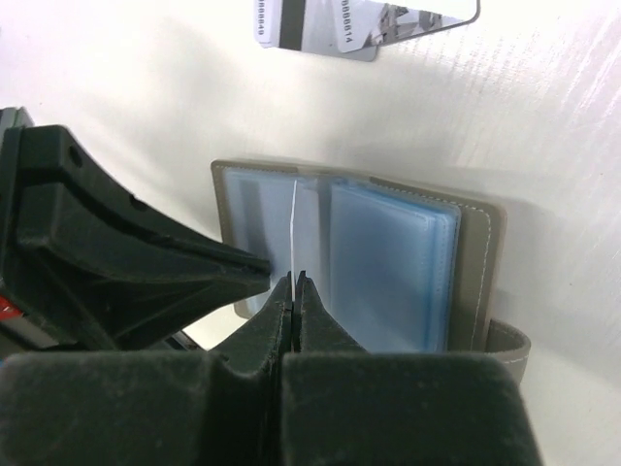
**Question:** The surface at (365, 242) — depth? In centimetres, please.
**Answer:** It's roughly 16.3 centimetres from the lens.

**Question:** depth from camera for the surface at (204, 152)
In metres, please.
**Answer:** About 0.227 metres.

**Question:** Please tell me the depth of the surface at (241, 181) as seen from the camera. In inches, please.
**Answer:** Its depth is about 8.0 inches.

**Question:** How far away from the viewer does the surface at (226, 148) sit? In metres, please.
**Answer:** The depth is 0.214 metres.

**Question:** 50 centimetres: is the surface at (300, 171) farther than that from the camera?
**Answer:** no

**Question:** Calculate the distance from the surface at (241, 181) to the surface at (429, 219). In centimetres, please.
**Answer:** My estimate is 10.6 centimetres.

